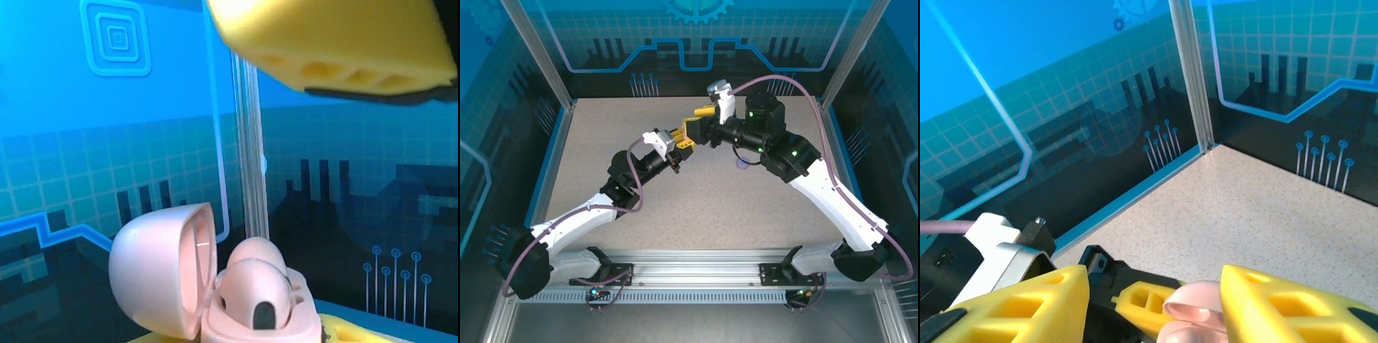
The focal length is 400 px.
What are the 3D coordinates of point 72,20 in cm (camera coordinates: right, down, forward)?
(-22.2, -21.7, 59.5)

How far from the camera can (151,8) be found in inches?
27.28

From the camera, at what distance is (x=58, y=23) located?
0.581 metres

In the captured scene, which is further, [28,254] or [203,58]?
[203,58]

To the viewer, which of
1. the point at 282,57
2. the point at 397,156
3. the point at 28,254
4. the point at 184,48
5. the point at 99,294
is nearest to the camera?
the point at 282,57

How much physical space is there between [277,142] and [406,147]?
26.6 cm

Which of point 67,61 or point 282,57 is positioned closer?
point 282,57

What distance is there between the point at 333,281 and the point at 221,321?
2.635ft

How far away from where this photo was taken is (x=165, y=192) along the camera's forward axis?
0.726 meters

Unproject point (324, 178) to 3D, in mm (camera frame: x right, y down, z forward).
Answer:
(189, 13, 778)

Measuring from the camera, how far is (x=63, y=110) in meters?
0.588

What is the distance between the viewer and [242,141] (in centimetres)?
85.7

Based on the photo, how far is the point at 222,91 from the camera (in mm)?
823

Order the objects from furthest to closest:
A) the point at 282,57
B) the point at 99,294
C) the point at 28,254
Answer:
the point at 99,294
the point at 28,254
the point at 282,57

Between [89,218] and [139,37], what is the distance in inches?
12.05

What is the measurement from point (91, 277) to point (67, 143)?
20.7cm

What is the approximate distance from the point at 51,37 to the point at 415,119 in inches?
22.26

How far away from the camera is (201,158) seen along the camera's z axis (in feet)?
2.589

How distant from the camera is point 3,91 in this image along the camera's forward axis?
531 mm

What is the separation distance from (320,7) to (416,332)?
74.2 cm

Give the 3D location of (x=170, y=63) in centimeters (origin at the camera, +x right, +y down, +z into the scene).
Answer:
(-10.3, -19.1, 72.7)

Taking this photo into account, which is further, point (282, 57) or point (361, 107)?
point (361, 107)

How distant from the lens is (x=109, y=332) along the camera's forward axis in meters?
0.644
